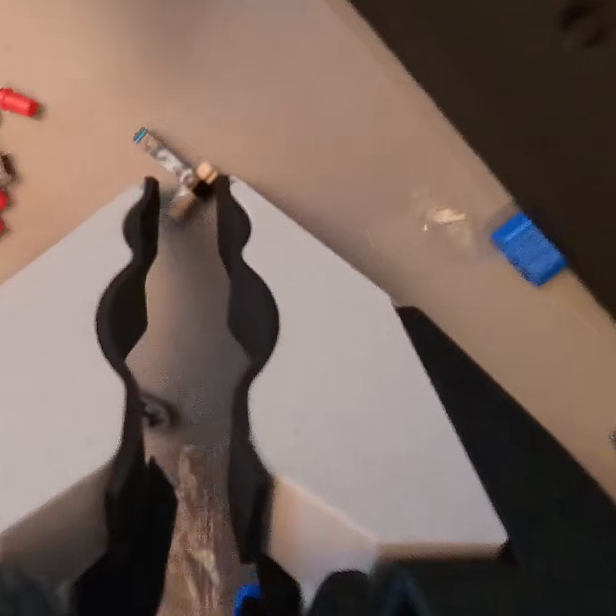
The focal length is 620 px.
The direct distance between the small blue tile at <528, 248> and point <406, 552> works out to 0.097m.
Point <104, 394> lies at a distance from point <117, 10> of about 0.113m.
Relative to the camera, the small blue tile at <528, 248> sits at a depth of 0.149m.
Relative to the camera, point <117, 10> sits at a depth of 0.146m.
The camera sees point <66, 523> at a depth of 0.065m.
